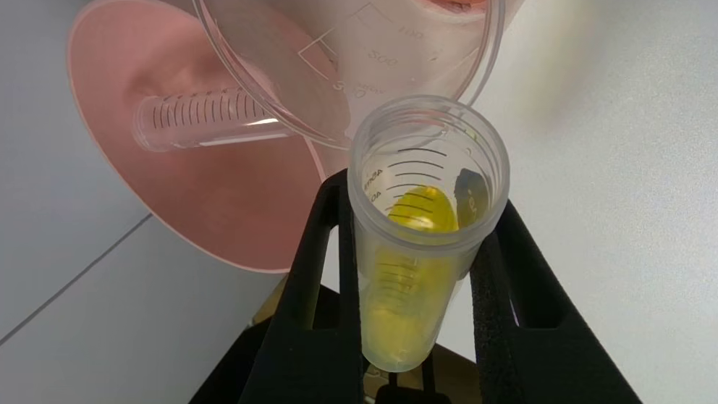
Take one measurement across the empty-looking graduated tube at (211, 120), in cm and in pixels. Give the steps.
Real size: about 2.7 cm
Endpoints: (208, 91), (214, 144)
Size in the image = sqrt((214 - 208)^2 + (144 - 91)^2) = 53 px
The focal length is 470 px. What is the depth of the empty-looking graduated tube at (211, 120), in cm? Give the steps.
Distance from the camera = focal length * real size / size in the image = 470 * 2.7 / 53 = 23.9 cm
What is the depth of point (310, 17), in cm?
15.9
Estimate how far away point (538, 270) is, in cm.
8.9
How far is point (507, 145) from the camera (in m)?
0.231
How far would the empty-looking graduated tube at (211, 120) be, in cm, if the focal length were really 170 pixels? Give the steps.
Distance from the camera = focal length * real size / size in the image = 170 * 2.7 / 53 = 8.7 cm
